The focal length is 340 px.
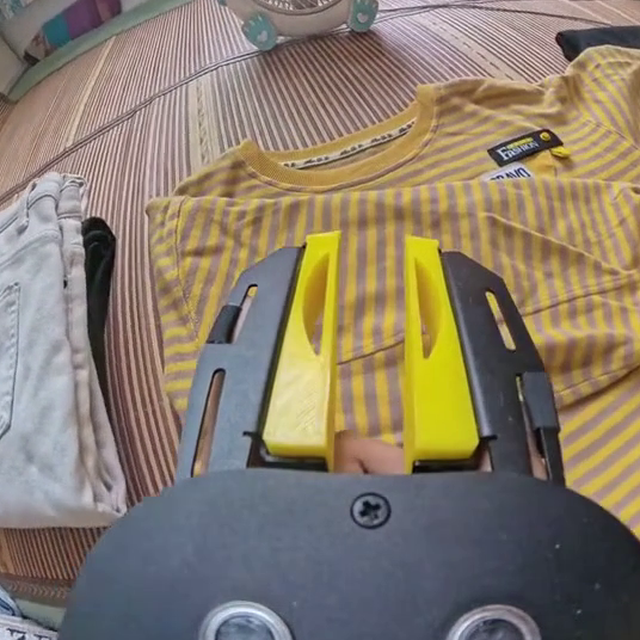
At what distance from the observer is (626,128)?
0.720 ft

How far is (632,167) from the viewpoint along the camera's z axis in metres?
0.217

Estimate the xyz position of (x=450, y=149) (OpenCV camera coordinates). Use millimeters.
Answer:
(131, -171, 292)

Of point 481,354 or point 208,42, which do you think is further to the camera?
point 208,42

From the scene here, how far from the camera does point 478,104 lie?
298 mm

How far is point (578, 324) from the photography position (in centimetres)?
21.3

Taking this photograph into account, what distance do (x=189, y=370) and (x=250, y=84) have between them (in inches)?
15.50

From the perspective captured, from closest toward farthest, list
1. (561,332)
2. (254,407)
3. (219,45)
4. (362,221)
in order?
1. (254,407)
2. (561,332)
3. (362,221)
4. (219,45)

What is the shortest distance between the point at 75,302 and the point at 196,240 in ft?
0.390

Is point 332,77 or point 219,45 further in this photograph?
point 219,45

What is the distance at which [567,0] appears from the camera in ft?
1.188

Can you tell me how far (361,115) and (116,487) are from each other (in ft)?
1.381

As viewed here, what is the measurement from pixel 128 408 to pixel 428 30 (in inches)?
24.92

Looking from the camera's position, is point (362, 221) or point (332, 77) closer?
point (362, 221)

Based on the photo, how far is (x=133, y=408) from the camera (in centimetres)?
27.0

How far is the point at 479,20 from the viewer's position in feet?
1.203

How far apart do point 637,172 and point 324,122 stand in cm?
35.0

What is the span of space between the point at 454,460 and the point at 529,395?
2.4cm

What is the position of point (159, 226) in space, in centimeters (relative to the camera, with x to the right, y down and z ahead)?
(-15.6, -8.3, 29.7)

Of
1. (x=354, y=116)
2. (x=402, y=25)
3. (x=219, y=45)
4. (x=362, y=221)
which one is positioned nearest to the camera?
(x=362, y=221)

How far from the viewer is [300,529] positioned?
0.170ft

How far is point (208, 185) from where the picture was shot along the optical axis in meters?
0.312

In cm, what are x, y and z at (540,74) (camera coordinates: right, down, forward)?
(28.8, -32.0, 30.0)
